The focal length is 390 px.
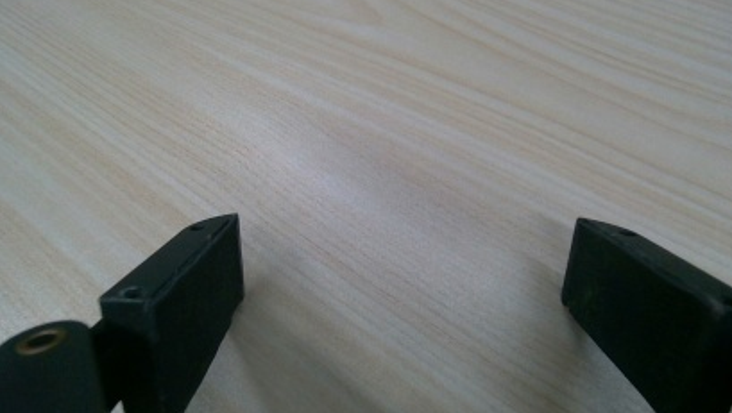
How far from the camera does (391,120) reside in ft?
0.427

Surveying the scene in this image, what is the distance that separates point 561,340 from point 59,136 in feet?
0.534

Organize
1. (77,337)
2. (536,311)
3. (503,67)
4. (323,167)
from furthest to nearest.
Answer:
(503,67) → (323,167) → (536,311) → (77,337)

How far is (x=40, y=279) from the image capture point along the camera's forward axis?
104 millimetres

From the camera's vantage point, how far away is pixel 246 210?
11.4cm

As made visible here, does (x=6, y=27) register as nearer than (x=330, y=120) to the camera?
No

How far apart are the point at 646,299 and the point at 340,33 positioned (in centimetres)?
13.2

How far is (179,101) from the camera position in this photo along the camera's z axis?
0.134 metres

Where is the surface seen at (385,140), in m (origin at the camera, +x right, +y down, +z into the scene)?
(0.006, -0.021, 0.126)

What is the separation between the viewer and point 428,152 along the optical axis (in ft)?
0.406

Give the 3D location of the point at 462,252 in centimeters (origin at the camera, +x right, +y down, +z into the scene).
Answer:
(2.7, 1.3, 10.8)

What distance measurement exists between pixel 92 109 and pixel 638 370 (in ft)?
0.551

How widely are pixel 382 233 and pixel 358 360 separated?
1.36 inches

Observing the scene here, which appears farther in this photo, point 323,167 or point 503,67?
point 503,67

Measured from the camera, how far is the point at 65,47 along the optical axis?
0.147 m

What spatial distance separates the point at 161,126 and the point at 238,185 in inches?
1.47

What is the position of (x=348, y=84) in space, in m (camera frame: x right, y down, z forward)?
(-0.006, -0.043, 0.138)

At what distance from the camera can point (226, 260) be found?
2.90 inches

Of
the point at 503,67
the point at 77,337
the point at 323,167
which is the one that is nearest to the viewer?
the point at 77,337

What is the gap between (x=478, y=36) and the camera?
0.150 metres

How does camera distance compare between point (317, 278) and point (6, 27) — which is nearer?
point (317, 278)

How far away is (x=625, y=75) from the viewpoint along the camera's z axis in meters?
0.140

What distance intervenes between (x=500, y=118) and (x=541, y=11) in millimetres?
63
